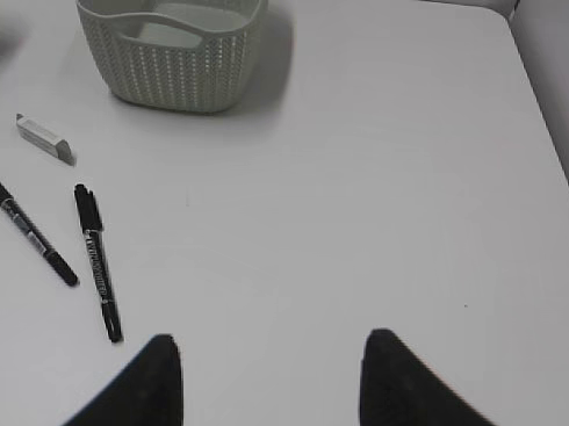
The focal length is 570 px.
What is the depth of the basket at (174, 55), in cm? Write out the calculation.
Real size ~ 13.4 cm
Opposite edges: (93, 56), (257, 56)
Size in the image = 257 - 93 = 164 px
Distance from the camera = focal length * real size / size in the image = 570 * 13.4 / 164 = 46.6 cm
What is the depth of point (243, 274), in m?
0.407
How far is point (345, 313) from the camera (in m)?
0.394
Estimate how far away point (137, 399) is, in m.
0.090
